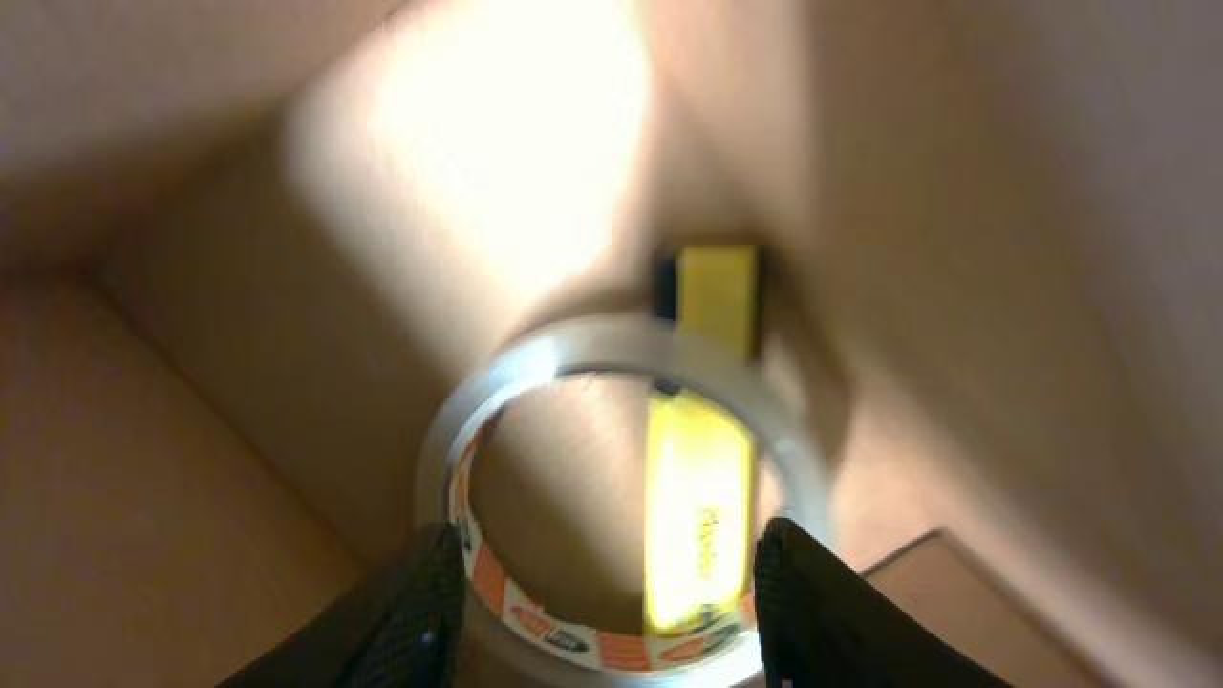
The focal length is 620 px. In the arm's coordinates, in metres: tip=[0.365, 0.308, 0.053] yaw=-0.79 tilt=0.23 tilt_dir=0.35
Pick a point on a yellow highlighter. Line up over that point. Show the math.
Yellow highlighter: pixel (708, 289)
Going straight down, the gripper lands at: (583, 426)
Error right in the picture ≈ 0.027 m
Error up in the picture ≈ 0.037 m
Picture right, in the arm's axes = (cos(yaw), sin(yaw)) = (cos(-0.79), sin(-0.79)) = (0.704, -0.710)
Picture up, in the arm's axes = (-sin(yaw), cos(yaw)) = (0.710, 0.704)
Move = error right · picture right + error up · picture up = 0.027 · (0.704, -0.710) + 0.037 · (0.710, 0.704) = (0.045, 0.007) m
New position = tip + move = (0.365, 0.308) + (0.045, 0.007) = (0.410, 0.315) m
Distance to move = √(0.045² + 0.007²) = 0.046 m
Lined up already (within 0.02 m)? 0.046 ≥ 0.02, so no
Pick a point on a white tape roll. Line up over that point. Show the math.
White tape roll: pixel (631, 344)
Going straight down, the gripper lands at: (583, 426)
Error right in the picture ≈ 0.010 m
Error up in the picture ≈ 0.026 m
Picture right, in the arm's axes = (cos(yaw), sin(yaw)) = (cos(-0.79), sin(-0.79)) = (0.704, -0.710)
Picture up, in the arm's axes = (-sin(yaw), cos(yaw)) = (0.710, 0.704)
Move = error right · picture right + error up · picture up = 0.010 · (0.704, -0.710) + 0.026 · (0.710, 0.704) = (0.025, 0.011) m
New position = tip + move = (0.365, 0.308) + (0.025, 0.011) = (0.390, 0.319) m
Distance to move = √(0.025² + 0.011²) = 0.027 m
Lined up already (within 0.02 m)? 0.027 ≥ 0.02, so no
